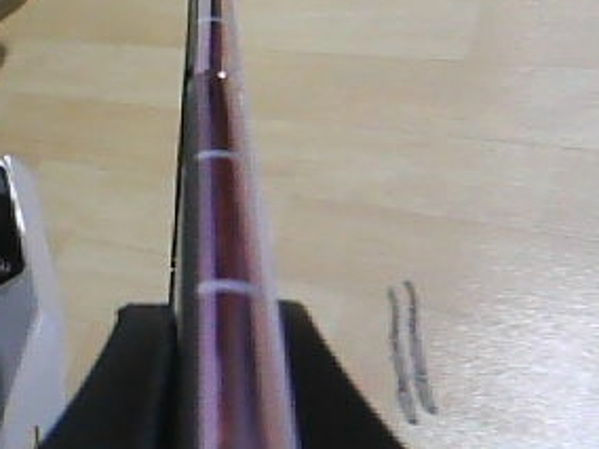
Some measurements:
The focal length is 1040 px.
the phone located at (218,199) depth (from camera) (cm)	11.4
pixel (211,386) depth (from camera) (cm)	9.0
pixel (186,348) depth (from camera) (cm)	9.8
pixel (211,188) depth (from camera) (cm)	11.5
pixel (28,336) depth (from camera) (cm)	53.7
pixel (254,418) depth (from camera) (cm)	8.7
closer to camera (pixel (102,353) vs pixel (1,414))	pixel (102,353)
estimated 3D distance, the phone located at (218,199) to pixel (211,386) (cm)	2.9
